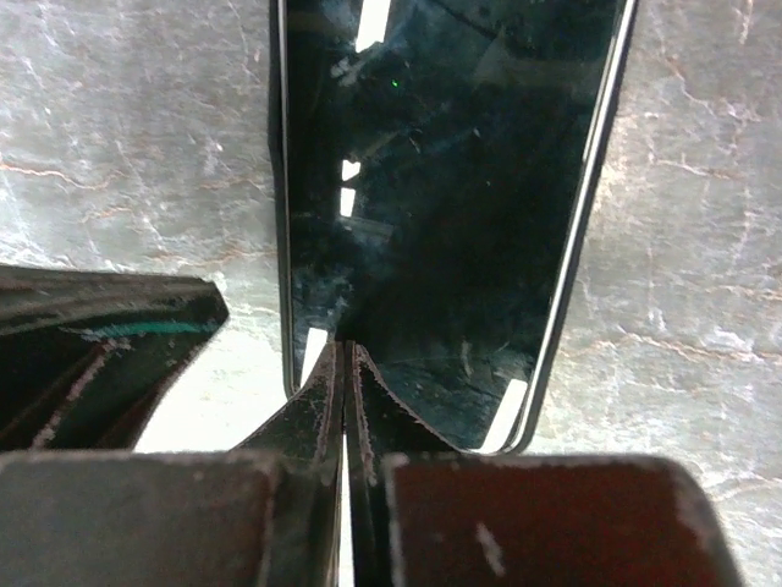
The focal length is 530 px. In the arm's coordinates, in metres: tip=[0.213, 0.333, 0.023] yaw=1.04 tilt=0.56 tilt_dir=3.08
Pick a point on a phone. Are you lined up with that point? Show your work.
Phone: at (450, 100)
Spot straight below the gripper: (358, 333)
Gap right in the image ≈ 0.024 m
Gap up in the image ≈ 0.068 m
Image right, in the arm's axes = (cos(yaw), sin(yaw)) = (cos(1.04), sin(1.04)) = (0.506, 0.862)
Image up, in the arm's axes = (-sin(yaw), cos(yaw)) = (-0.862, 0.506)
Move = gap right × image right + gap up × image up = 0.024 × (0.506, 0.862) + 0.068 × (-0.862, 0.506) = (-0.046, 0.055) m
New position = tip + move = (0.213, 0.333) + (-0.046, 0.055) = (0.167, 0.388) m
Length of the move = √((-0.046)² + 0.055²) = 0.072 m
Lined up (within 0.02 m)? 0.072 ≥ 0.02, so no
